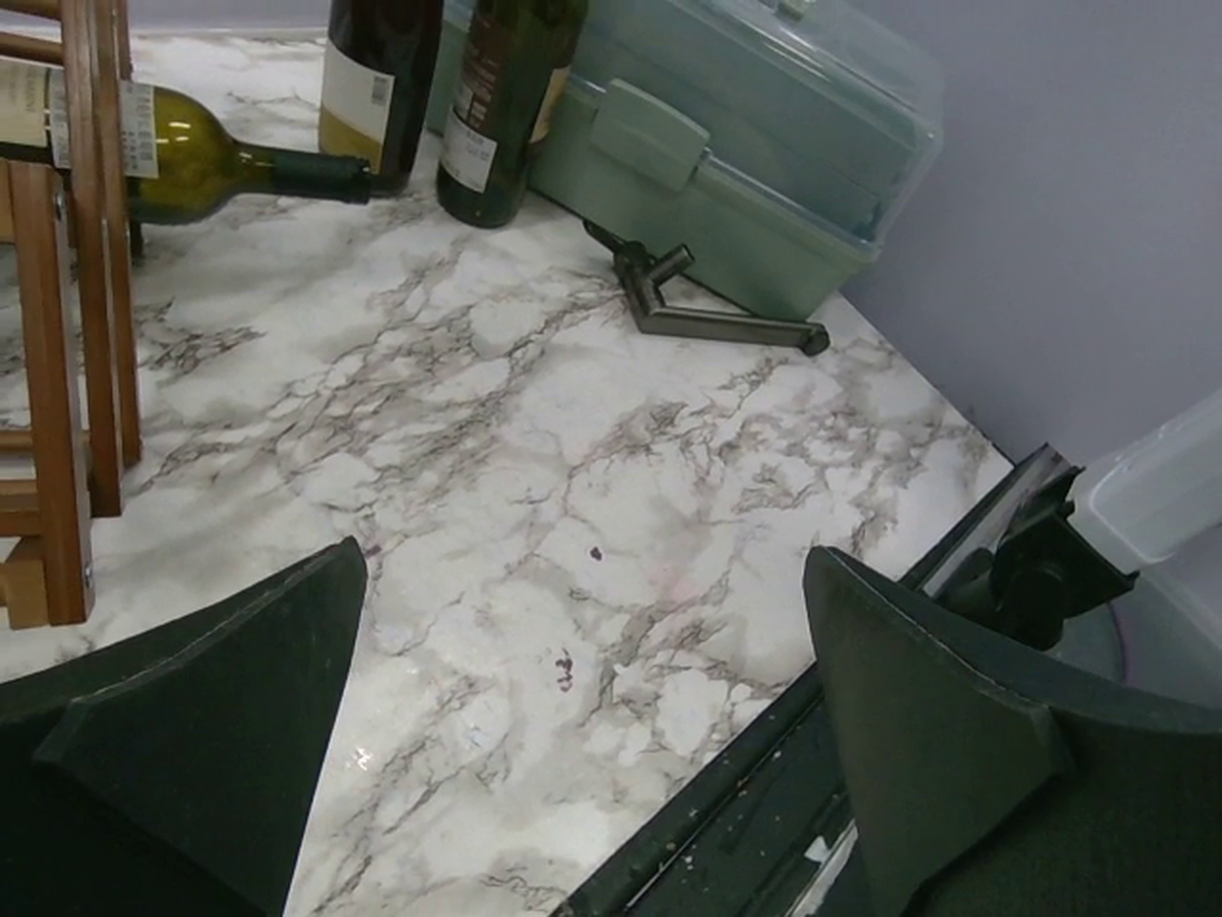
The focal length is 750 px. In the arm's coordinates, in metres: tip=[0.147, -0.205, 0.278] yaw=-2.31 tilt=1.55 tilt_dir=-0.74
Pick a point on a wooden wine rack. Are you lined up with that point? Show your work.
Wooden wine rack: at (83, 463)
Going straight down, the gripper lands at: (391, 845)
Gap right in the image ≈ -0.125 m
Gap up in the image ≈ 0.057 m
Image right, in the arm's axes = (cos(yaw), sin(yaw)) = (cos(-2.31), sin(-2.31)) = (-0.674, -0.739)
Image up, in the arm's axes = (-sin(yaw), cos(yaw)) = (0.739, -0.674)
Move = gap right × image right + gap up × image up = -0.125 × (-0.674, -0.739) + 0.057 × (0.739, -0.674) = (0.126, 0.054) m
Goal = tip + move = (0.147, -0.205) + (0.126, 0.054) = (0.273, -0.151) m
Distance to move = √(0.126² + 0.054²) = 0.137 m
Lined up (within 0.02 m)? 0.137 ≥ 0.02, so no
